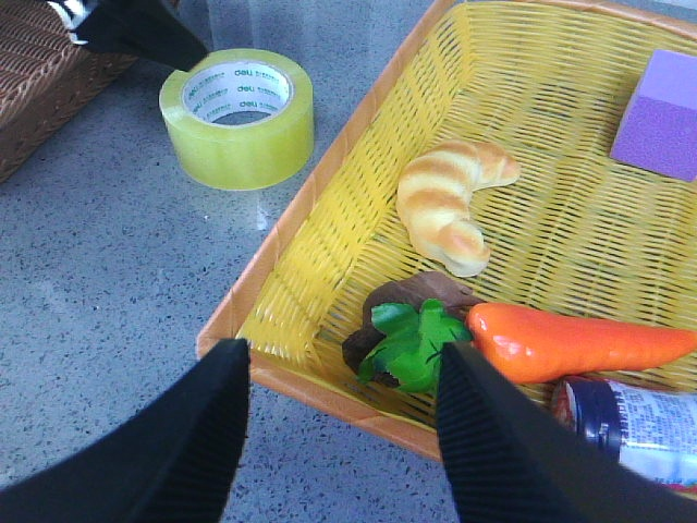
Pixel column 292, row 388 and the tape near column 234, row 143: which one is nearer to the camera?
pixel column 292, row 388
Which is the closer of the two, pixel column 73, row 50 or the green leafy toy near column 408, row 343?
the green leafy toy near column 408, row 343
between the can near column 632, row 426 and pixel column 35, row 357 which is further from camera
pixel column 35, row 357
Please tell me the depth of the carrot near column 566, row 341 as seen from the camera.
27.2 cm
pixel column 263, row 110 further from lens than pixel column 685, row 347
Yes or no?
yes
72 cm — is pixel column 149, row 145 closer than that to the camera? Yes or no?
yes
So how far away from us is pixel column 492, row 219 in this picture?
37.3 cm
